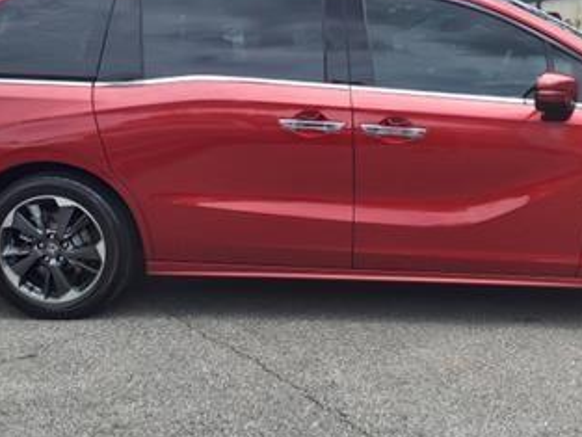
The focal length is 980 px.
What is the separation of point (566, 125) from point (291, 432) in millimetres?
1912

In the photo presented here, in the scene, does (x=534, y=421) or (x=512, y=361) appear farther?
(x=512, y=361)

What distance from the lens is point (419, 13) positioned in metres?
4.56

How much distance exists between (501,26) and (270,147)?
1210mm

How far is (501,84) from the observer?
446cm

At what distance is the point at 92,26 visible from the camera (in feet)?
15.6

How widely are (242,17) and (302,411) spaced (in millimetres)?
1958

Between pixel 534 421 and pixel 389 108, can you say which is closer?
pixel 534 421

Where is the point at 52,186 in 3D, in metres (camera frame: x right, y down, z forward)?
(-1.12, -0.15, 4.72)

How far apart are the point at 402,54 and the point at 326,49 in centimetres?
36

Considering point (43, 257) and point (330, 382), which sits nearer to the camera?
point (330, 382)

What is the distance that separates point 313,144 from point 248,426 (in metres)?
1.48

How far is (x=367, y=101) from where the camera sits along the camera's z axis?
14.7 ft

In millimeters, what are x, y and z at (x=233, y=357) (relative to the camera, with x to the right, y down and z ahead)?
(-244, 595, 4262)

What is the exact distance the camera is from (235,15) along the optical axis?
4662 millimetres

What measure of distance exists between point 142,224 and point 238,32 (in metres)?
1.02

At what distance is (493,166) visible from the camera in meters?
4.40

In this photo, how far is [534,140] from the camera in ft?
14.3

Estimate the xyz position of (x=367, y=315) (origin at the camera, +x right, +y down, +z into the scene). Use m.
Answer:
(0.38, 0.47, 4.83)

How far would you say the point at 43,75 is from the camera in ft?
15.7

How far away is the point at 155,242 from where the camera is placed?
15.6ft
